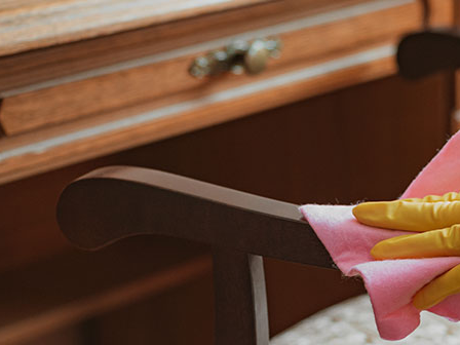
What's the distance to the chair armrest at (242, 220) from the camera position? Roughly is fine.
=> 109 centimetres
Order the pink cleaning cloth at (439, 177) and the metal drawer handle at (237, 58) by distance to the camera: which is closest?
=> the pink cleaning cloth
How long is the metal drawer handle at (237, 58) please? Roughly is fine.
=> 9 centimetres
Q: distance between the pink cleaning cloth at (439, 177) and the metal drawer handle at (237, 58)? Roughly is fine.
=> 37 centimetres
